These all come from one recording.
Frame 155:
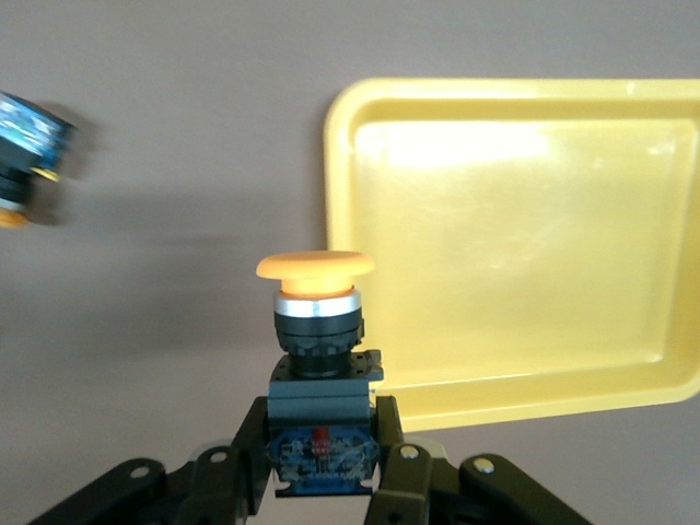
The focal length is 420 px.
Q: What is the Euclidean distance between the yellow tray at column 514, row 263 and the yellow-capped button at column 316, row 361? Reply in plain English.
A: About 25.8 cm.
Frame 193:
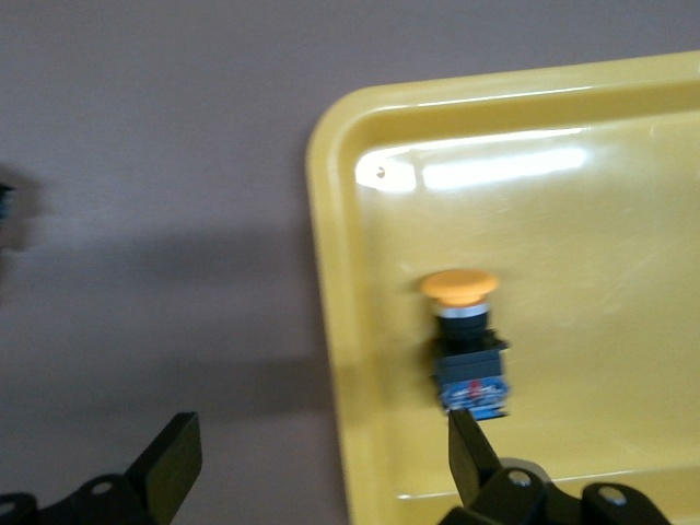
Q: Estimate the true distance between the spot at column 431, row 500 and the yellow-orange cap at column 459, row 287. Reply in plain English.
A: Estimated: 14.1 cm.
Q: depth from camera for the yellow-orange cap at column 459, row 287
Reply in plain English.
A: Close to 22.0 cm.
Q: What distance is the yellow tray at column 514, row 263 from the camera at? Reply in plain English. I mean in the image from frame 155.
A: Around 34.8 cm.
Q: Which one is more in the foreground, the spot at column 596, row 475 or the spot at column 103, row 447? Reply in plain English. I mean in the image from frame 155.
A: The spot at column 103, row 447, it seems.
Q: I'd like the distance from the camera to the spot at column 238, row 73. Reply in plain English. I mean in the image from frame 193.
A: The depth is 23.0 cm.
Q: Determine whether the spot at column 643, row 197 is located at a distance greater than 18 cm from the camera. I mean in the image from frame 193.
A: yes
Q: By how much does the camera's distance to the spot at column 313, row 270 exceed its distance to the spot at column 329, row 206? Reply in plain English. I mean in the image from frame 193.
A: Close to 3.3 cm.
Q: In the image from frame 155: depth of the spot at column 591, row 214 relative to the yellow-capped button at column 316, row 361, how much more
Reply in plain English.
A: Estimated 21.0 cm.
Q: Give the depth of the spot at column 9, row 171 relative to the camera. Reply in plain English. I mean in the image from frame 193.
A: 23.4 cm from the camera.
